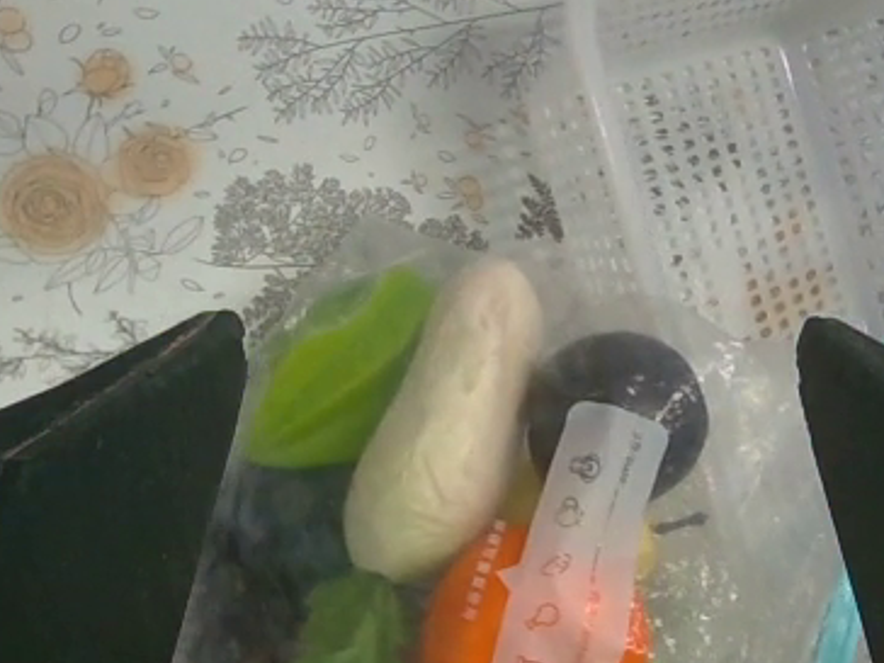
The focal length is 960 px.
If the fingers spread to 3 cm, is the food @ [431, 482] narrow enough for them? True or false? -> False
With respect to the picture, does the white perforated basket @ [771, 129] head down or up to reach the food? -> down
Would a robot that picked up the food and carried it to the white perforated basket @ [771, 129] need to move it farther from the camera or closer to the camera? -> farther
